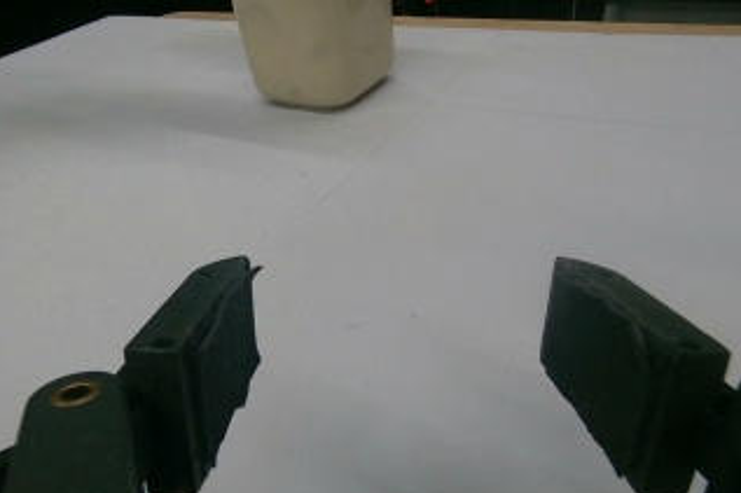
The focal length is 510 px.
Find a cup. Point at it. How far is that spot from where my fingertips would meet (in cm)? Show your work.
Where the fingertips would meet: at (398, 319), depth ≈ 11.2 cm
Cup: at (316, 45), depth ≈ 29.3 cm
Forward = object depth − fingertip depth = 29.3 − 11.2 = 18.1 cm
Right of the fingertips ≈ -3.3 cm
Down from the fingertips ≈ -14.5 cm
Total distance = √(forward² + right² + down²) = √(18.1² + (-3.3)² + (-14.5)²) = 23.4 cm
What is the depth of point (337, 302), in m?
0.191
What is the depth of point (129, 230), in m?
0.250
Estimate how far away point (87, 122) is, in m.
0.366
